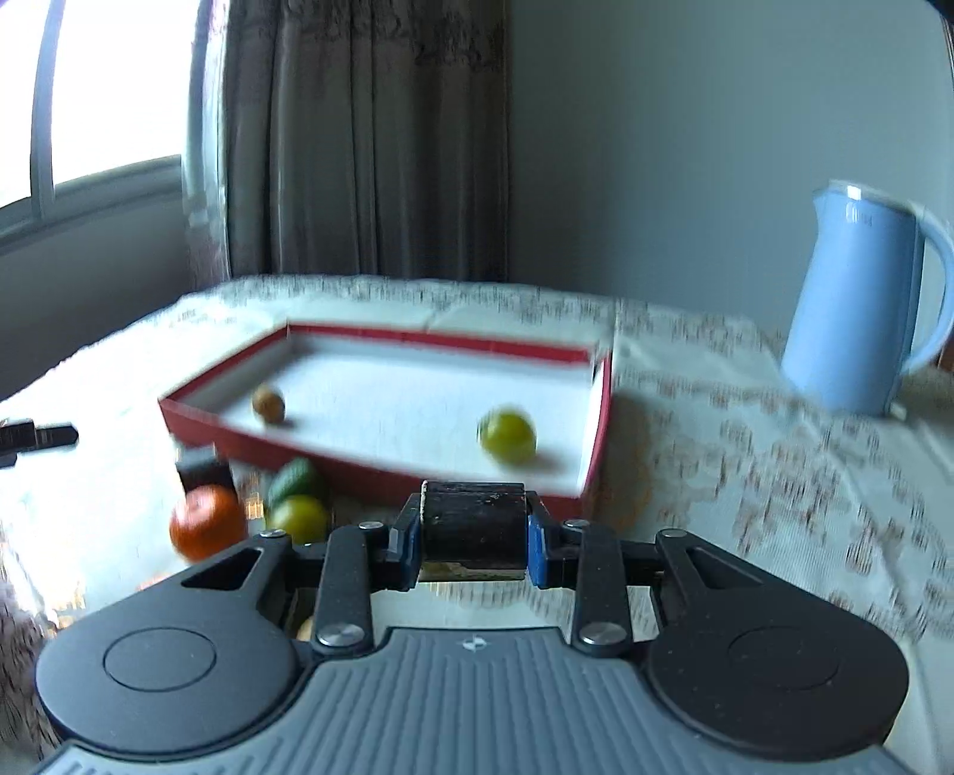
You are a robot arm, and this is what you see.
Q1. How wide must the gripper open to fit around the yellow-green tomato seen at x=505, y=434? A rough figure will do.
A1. 4cm.

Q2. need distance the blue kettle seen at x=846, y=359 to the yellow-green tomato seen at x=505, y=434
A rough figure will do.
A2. 37cm.

